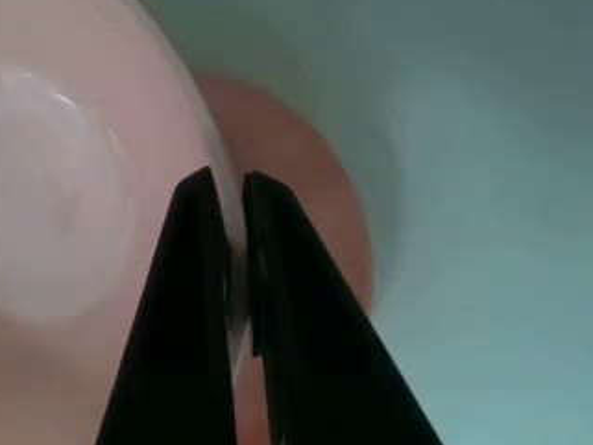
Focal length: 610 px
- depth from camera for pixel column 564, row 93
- 202 millimetres
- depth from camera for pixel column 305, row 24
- 221 millimetres
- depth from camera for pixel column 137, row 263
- 157 millimetres
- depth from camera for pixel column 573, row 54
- 206 millimetres
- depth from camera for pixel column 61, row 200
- 161 millimetres
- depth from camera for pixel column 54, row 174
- 159 millimetres
